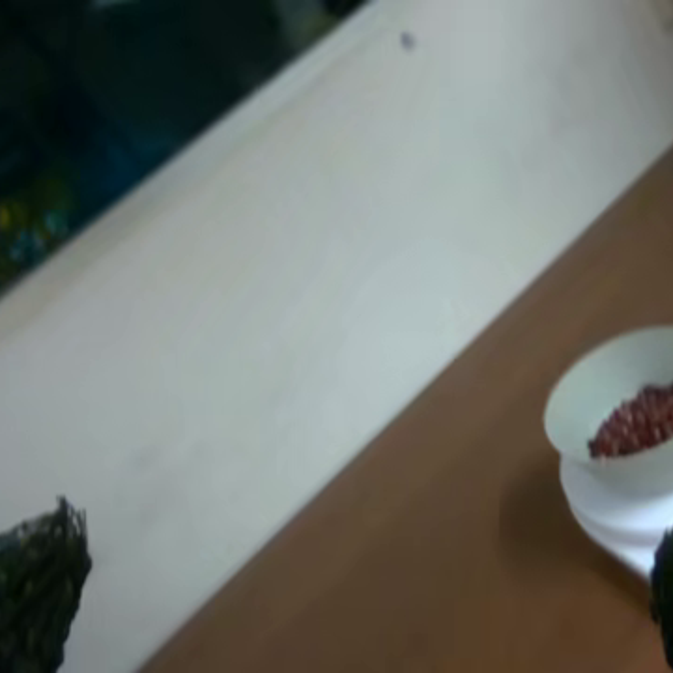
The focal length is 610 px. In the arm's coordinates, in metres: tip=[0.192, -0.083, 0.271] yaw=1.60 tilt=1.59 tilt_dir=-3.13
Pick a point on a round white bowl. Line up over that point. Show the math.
Round white bowl: pixel (660, 356)
Where the gripper would land: below the picture
Offset right in the picture ≈ 0.089 m
Offset up in the picture ≈ 0.297 m
Picture right, in the arm's axes = (cos(yaw), sin(yaw)) = (cos(1.60), sin(1.60)) = (-0.029, 1.000)
Picture up, in the arm's axes = (-sin(yaw), cos(yaw)) = (-1.000, -0.029)
Move = offset right × picture right + offset up × picture up = 0.089 × (-0.029, 1.000) + 0.297 × (-1.000, -0.029) = (-0.300, 0.080) m
New position = tip + move = (0.192, -0.083) + (-0.300, 0.080) = (-0.108, -0.003) m
Distance to move = √((-0.300)² + 0.080²) = 0.310 m
Lined up already (within 0.02 m)? 0.310 ≥ 0.02, so no
